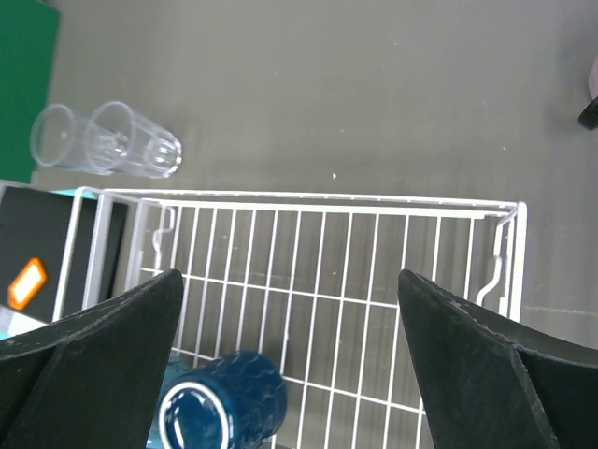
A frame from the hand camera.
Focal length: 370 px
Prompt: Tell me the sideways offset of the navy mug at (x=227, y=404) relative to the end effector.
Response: Should be 0.052 m to the left.

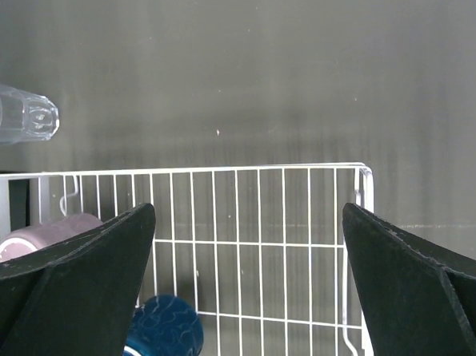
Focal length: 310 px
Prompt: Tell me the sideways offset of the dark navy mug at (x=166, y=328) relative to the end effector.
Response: Should be 0.089 m to the left.

